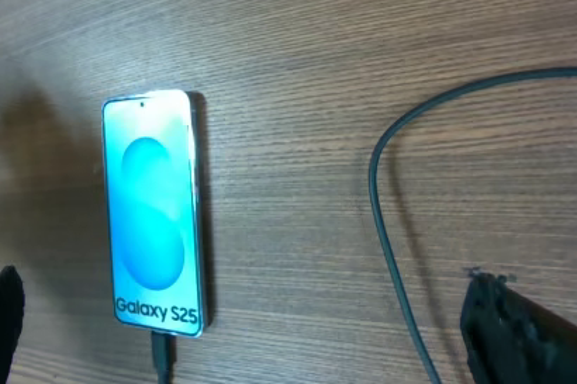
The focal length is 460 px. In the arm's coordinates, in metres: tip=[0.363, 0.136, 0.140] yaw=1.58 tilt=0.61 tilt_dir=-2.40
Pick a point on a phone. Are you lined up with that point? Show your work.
Phone: at (152, 170)
Where the gripper would land, going straight down: (369, 202)
Error right in the picture ≈ -0.128 m
Error up in the picture ≈ 0.012 m
Picture right, in the arm's axes = (cos(yaw), sin(yaw)) = (cos(1.58), sin(1.58)) = (-0.009, 1.000)
Picture up, in the arm's axes = (-sin(yaw), cos(yaw)) = (-1.000, -0.009)
Move = error right · picture right + error up · picture up = -0.128 · (-0.009, 1.000) + 0.012 · (-1.000, -0.009) = (-0.011, -0.128) m
New position = tip + move = (0.363, 0.136) + (-0.011, -0.128) = (0.352, 0.008) m
Length of the move = √((-0.011)² + (-0.128)²) = 0.128 m
Lined up (within 0.02 m)? 0.128 ≥ 0.02, so no
